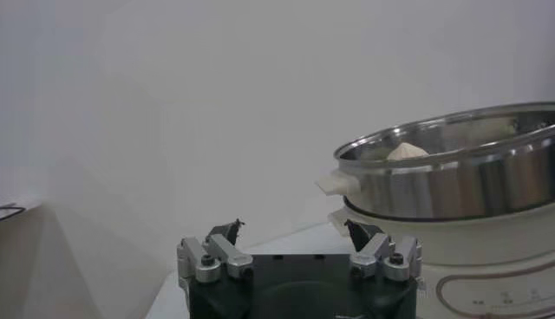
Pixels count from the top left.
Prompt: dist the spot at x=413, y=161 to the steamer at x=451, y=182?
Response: 4.0 cm or so.

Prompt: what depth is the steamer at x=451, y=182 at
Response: Somewhere near 27.7 cm.

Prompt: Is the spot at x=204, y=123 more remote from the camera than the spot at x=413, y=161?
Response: yes

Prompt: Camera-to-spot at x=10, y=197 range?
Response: Roughly 60.4 cm.

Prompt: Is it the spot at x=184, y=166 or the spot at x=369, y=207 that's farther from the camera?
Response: The spot at x=184, y=166 is farther.

